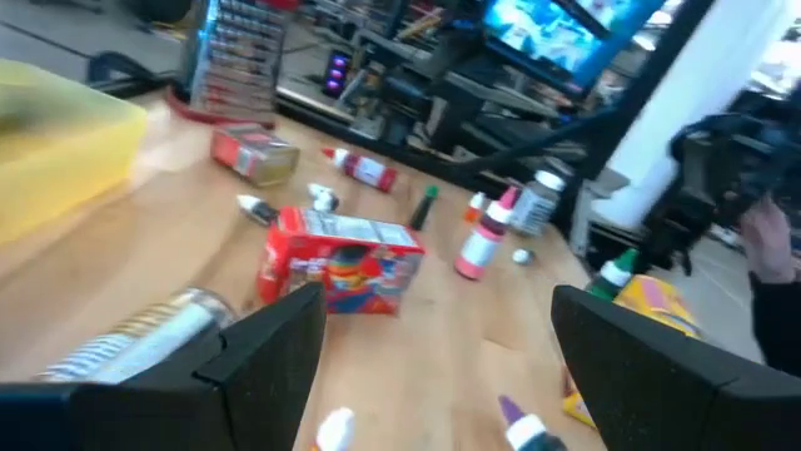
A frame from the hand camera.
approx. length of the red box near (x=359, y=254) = 12 cm.
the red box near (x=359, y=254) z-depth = 30 cm.
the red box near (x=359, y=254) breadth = 7 cm.
